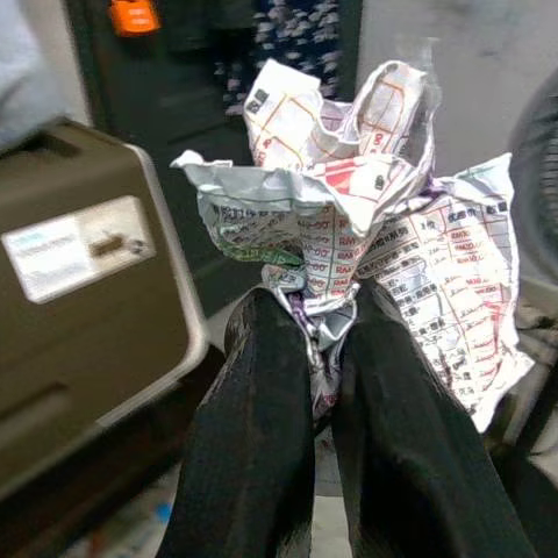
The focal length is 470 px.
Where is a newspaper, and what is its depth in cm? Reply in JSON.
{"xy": [340, 202], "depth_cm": 7.0}
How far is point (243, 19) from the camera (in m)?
0.841
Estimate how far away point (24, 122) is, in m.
0.394
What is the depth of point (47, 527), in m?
0.406
